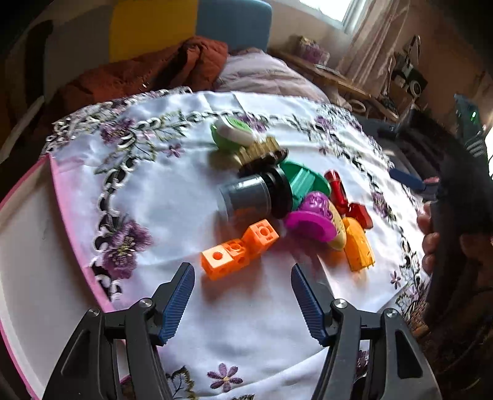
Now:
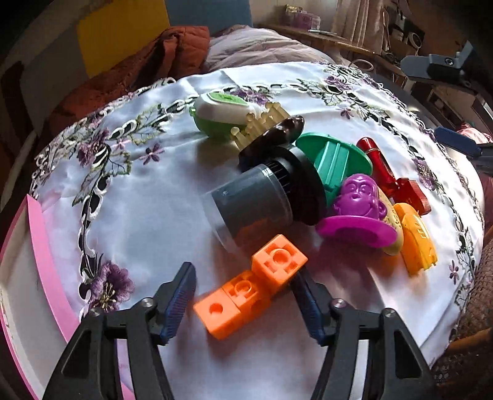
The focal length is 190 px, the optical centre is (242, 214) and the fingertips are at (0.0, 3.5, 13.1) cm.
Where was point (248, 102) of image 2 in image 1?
[251, 129]
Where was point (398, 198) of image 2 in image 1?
[348, 215]
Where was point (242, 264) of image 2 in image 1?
[233, 235]
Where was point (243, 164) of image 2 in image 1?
[242, 172]
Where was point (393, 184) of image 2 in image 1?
[345, 205]
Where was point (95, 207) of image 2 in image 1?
[121, 179]
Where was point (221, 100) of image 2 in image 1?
[235, 125]
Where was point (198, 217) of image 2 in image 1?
[207, 201]
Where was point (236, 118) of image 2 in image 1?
[243, 140]
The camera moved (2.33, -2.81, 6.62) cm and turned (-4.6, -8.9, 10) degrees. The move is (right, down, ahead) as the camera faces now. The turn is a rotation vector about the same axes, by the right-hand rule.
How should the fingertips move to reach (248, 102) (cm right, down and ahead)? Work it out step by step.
In image 1: (251, 129)
Lens distortion: noticeable, but triangulation still works here
Without the rotation = (251, 129) rotated by (4.6, 8.9, -10) degrees = (265, 106)
Disparity in x = 265 - 248 = 17 px
Pixels from centre = 265 - 242 = 23 px
Depth = (focal length * move right - pixels from centre * move ahead) / disparity = (190 * 2.33 - 23 * 6.62) / 17 = (442.7 - 152.26) / 17 = 290.44 / 17 = 17.1 cm
Right of the camera ≈ 0.6 cm
Down from the camera ≈ -11.5 cm
Offset = (right, down, depth) - fingertips = (0.6, -11.5, 17.1) - (0.0, 3.5, 13.1) = (0.6, -15.0, 4.0) cm
Between the fingers? no
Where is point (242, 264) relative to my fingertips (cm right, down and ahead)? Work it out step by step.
In image 1: (233, 235)
Lens distortion: small
Without the rotation = (233, 235) rotated by (4.6, 8.9, -10) degrees = (265, 218)
Disparity in y = 218 - 264 = -46 px
Pixels from centre = 218 - 214 = 4 px
Depth = (focal length * move down - pixels from centre * move ahead) / disparity = (190 * (-2.81) - 4 * 6.62) / (-46) = (-533.9 - 26.48) / (-46) = -560.38 / (-46) = 12.2 cm
Right of the camera = (x - centre x) * depth / focal length = (242 - 242) * 12.2 / 190 = 0.0 cm
Down from the camera = (y - centre y) * depth / focal length = (264 - 214) * 12.2 / 190 = 3.2 cm
Offset = (right, down, depth) - fingertips = (0.0, 3.2, 12.2) - (0.0, 3.5, 13.1) = (0.0, -0.3, -0.9) cm
Between the fingers? yes
